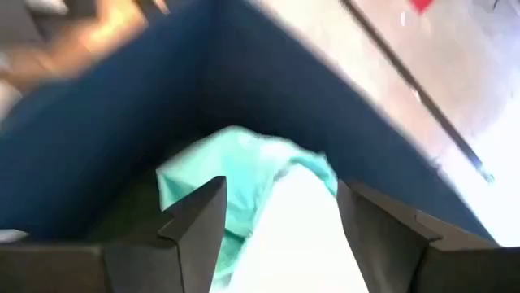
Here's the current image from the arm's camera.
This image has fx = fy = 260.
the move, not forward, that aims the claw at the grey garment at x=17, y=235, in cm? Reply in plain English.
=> Just 20.1 cm to the left and 8.1 cm down.
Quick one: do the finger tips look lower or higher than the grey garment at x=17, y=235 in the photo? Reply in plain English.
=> In the photo, the finger tips appear higher than the grey garment at x=17, y=235.
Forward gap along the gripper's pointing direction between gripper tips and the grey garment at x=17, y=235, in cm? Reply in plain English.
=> Looks like 7.0 cm.
